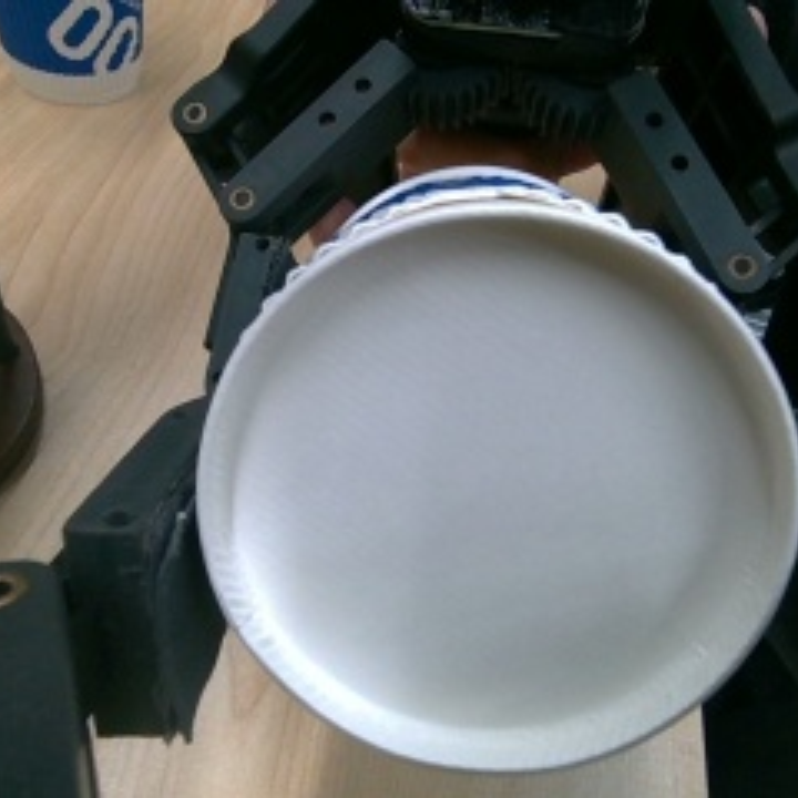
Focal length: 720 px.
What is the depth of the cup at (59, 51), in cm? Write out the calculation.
Physical span: about 5.5 cm
Edge pixels: (8, 51), (141, 51)
Span in pixels = 141 - 8 = 133 px
Distance = focal length * physical span / span in pixels = 720 * 5.5 / 133 = 29.8 cm
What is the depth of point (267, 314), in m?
0.069
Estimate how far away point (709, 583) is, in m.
0.074
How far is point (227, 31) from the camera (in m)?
0.404
